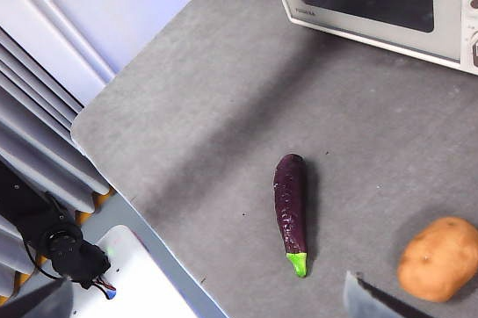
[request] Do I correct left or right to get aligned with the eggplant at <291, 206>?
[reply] Right
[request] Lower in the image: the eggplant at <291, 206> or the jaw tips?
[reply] The jaw tips
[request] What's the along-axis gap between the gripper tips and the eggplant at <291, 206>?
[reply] Around 0.346 m
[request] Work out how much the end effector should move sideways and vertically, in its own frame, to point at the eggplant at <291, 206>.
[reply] Right: 0.097 m, down: 0.104 m
